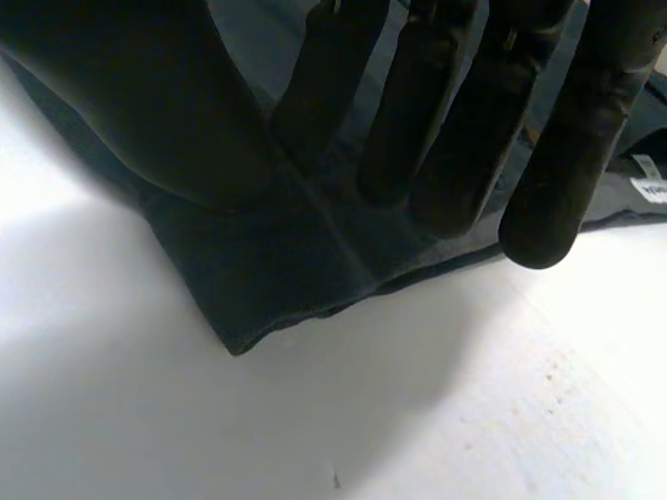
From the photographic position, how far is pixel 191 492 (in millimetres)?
175

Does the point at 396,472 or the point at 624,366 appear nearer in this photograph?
the point at 396,472

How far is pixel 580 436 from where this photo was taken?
0.24 meters

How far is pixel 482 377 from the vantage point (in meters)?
0.24

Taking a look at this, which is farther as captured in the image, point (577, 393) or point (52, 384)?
point (577, 393)

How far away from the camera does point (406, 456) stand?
204mm

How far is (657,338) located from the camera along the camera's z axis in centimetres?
29.0

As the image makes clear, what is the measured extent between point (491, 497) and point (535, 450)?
0.03m

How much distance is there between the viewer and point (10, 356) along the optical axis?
0.18 m

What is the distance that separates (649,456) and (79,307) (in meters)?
0.24

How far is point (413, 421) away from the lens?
21.4 cm

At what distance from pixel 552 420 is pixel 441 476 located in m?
0.06

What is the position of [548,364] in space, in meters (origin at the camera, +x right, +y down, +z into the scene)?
(0.099, 0.053, 0.255)

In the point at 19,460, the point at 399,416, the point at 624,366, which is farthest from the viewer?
the point at 624,366

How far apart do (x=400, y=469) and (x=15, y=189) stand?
0.575ft

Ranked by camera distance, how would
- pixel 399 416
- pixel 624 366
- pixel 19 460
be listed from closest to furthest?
pixel 19 460
pixel 399 416
pixel 624 366

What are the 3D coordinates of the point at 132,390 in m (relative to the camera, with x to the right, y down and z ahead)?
(-0.065, 0.046, 0.186)

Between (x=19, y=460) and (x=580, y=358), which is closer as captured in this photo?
(x=19, y=460)

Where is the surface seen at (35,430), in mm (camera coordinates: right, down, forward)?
(-88, 54, 171)

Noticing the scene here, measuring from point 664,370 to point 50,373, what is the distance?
0.908 ft

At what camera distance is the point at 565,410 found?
0.797ft

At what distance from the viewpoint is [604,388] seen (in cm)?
25.8
